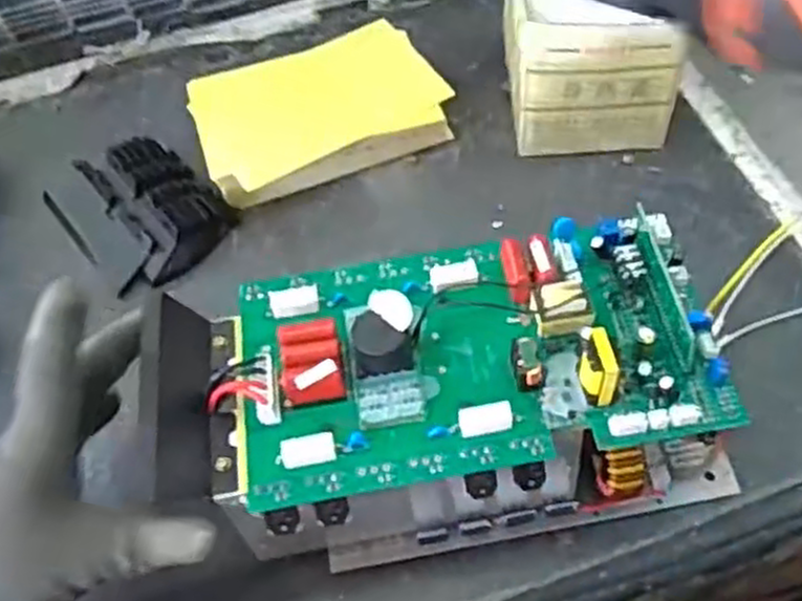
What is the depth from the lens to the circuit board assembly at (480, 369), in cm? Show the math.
Edge pixels: (153, 461), (724, 351)
True span across the view ≈ 29.9 cm
Apparent span = √((724 - 153)² + (461 - 351)²) = 581 px
Focal length ≈ 810 px
Distance = focal length × true span / apparent span = 810 × 29.9 / 581 = 41.7 cm
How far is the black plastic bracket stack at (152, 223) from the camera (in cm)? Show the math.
Edge pixels: (77, 159), (175, 281)
True span across the view ≈ 10.7 cm
Apparent span = √((175 - 77)² + (281 - 159)²) = 156 px
Distance = focal length × true span / apparent span = 810 × 10.7 / 156 = 55.6 cm
